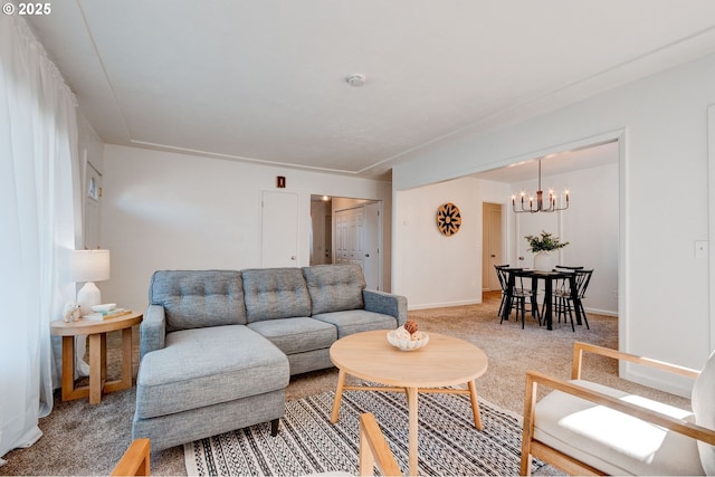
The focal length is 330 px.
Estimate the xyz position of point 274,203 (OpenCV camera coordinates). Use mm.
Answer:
(-1390, -578, 5438)

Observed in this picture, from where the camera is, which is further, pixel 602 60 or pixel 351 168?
pixel 351 168

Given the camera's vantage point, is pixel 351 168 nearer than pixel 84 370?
No

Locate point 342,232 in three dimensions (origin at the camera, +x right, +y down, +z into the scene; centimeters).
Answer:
(-36, -14, 787)

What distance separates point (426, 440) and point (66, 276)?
2931 millimetres

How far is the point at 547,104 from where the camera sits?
303 centimetres

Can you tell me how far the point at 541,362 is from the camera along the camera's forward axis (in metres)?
3.06

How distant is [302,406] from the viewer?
2.20 m

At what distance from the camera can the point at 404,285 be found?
5559 mm

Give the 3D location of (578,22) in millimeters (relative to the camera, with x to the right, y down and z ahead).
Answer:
(1300, -1270, 1918)

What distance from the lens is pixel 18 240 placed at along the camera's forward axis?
5.76 ft

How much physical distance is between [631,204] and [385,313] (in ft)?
7.40

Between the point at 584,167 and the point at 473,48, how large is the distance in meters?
4.59

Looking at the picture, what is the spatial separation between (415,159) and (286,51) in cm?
306

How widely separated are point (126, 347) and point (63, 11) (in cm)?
221

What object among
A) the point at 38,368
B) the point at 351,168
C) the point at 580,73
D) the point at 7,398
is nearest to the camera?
the point at 7,398

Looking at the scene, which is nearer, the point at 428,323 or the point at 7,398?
the point at 7,398

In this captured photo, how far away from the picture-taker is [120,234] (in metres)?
4.37

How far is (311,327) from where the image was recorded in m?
2.65

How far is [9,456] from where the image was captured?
1.67 m

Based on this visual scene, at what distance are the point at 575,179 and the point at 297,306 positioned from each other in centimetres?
553

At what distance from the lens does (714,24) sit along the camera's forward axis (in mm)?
1941

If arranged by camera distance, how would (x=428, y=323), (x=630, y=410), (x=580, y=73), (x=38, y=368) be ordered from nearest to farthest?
1. (x=630, y=410)
2. (x=38, y=368)
3. (x=580, y=73)
4. (x=428, y=323)
